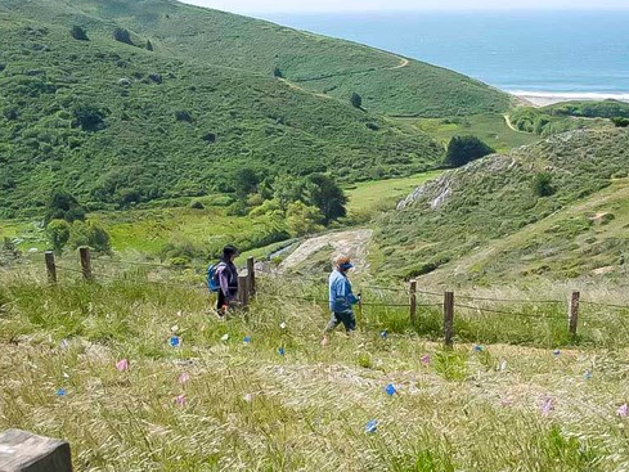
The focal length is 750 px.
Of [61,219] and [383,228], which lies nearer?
[383,228]

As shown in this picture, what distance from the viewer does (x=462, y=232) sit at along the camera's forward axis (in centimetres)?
4486

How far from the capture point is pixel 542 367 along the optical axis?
7.51 meters

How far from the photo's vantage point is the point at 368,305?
1086 centimetres

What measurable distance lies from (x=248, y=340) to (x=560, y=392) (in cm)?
362

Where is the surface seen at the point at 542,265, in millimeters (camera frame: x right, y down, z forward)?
(8979, 1167, 29358)

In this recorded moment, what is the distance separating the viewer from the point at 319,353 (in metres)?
7.72

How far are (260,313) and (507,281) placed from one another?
17.2 metres

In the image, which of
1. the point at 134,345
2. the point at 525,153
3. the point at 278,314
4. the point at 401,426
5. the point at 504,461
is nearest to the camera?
the point at 504,461

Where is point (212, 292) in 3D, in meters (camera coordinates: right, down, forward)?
(-1.42, 0.79, 10.63)

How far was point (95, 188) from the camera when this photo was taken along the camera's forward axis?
7826cm

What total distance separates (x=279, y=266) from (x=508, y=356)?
4259cm

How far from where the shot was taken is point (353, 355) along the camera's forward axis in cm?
786

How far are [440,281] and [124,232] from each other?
44.2 m

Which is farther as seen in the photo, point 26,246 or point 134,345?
point 26,246

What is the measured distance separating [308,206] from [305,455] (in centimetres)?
7408

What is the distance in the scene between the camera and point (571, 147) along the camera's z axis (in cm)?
5221

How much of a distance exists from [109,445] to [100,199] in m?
76.0

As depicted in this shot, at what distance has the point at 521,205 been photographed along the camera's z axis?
150ft

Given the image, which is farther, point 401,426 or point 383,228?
point 383,228

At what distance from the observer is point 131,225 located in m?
70.1

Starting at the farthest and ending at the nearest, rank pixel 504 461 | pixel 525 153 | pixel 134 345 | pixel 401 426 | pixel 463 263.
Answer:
pixel 525 153, pixel 463 263, pixel 134 345, pixel 401 426, pixel 504 461

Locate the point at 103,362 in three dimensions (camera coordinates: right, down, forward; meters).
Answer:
(-1.65, 0.99, 5.99)
